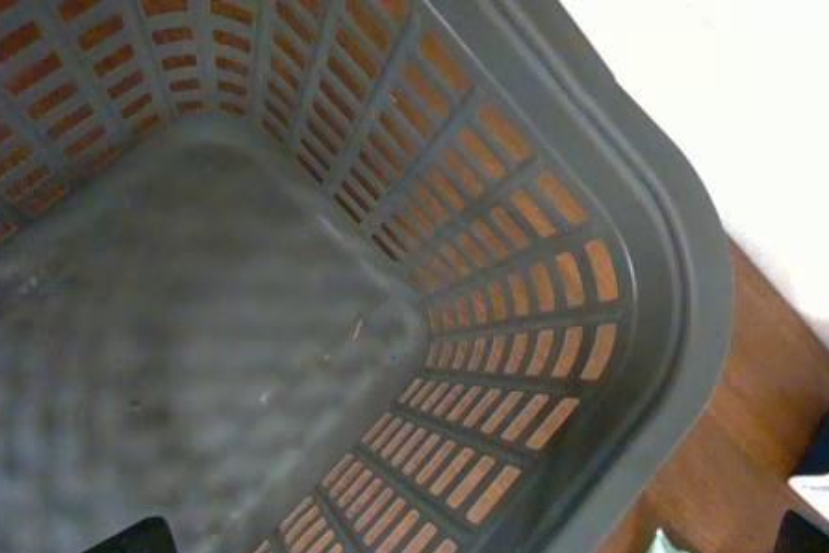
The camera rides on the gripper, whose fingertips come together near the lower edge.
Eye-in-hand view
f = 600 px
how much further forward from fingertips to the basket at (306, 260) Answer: 327 mm forward.
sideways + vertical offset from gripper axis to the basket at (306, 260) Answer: Go 121 mm left and 65 mm down.
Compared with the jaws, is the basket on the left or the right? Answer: Confirmed: left.
